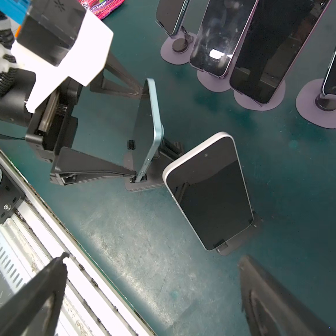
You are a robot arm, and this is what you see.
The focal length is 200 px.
### Checking alignment with the white phone @ x=211, y=193: does the arm go left or right? Tell me briefly.
Confirmed: right.

### Is the gripper going to be short of the white phone @ x=211, y=193 even after moving 8 cm in the direction it points? Answer yes or no.
Yes

